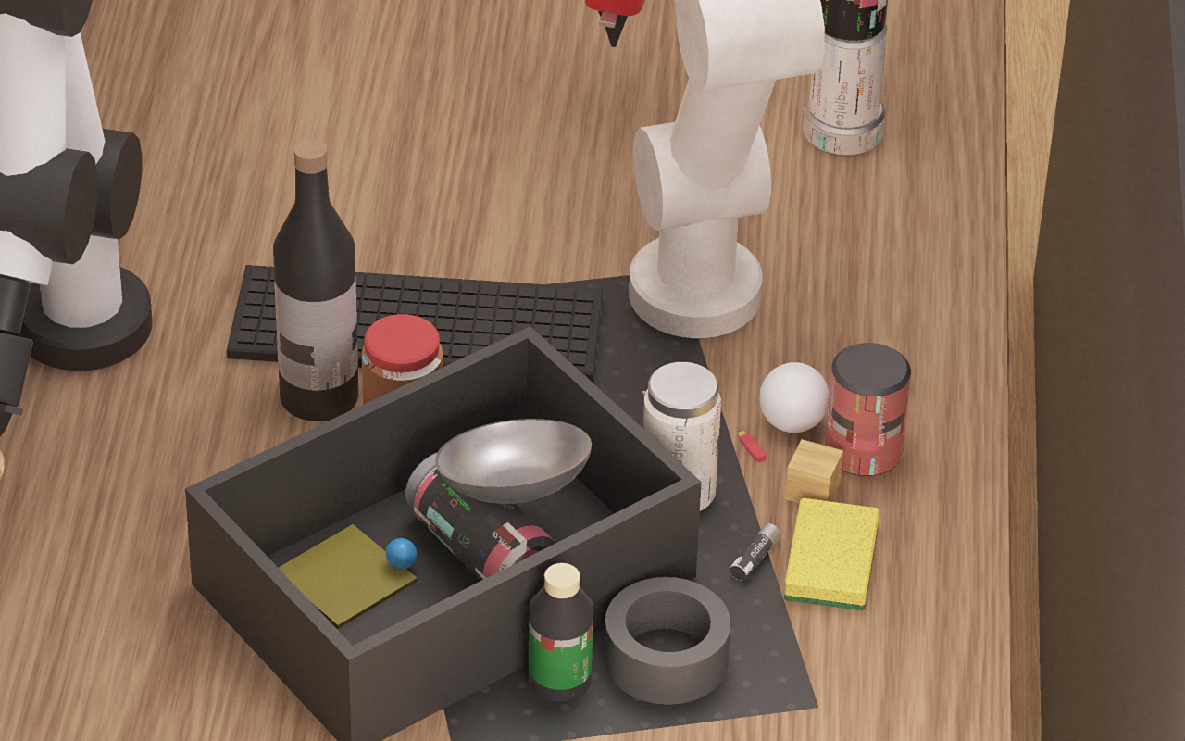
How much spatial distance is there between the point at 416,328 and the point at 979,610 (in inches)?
23.18

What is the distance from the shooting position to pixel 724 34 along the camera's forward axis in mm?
3282

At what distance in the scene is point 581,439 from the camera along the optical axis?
3.372 metres

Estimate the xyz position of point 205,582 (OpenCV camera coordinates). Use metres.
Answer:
(-0.350, 0.191, 3.344)

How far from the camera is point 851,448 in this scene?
3477 millimetres

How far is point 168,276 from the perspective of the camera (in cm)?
369.6

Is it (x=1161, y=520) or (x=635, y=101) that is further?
(x=635, y=101)

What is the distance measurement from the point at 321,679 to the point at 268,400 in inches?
17.10

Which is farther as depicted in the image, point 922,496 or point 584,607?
point 922,496

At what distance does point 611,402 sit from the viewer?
3.392 m

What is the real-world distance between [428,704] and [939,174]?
3.040 feet

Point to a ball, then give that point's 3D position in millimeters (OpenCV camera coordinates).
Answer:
[401, 554], at (-174, 167, 3363)

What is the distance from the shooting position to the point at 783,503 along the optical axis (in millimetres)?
3471

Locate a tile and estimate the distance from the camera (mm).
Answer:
(346, 576), 3373 mm

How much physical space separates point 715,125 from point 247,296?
1.731 ft

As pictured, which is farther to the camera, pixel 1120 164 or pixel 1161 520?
pixel 1120 164

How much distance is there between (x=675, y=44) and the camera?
400.4cm

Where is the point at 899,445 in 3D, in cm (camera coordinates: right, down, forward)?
(28.9, 7.1, 349.3)

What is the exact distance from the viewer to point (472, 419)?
347.3 cm
